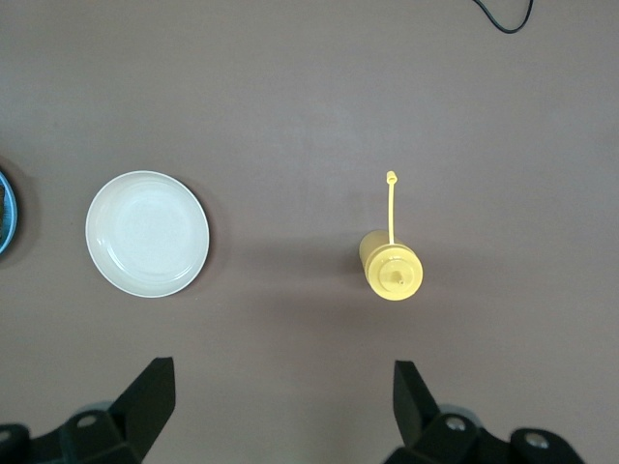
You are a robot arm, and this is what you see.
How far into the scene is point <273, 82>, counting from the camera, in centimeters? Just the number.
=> 56.0
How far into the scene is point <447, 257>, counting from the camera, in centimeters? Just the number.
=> 57.5
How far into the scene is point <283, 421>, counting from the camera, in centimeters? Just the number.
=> 62.6
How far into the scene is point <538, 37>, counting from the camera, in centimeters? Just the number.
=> 52.8
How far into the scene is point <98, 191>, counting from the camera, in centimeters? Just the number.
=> 59.9
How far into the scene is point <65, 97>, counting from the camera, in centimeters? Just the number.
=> 58.3
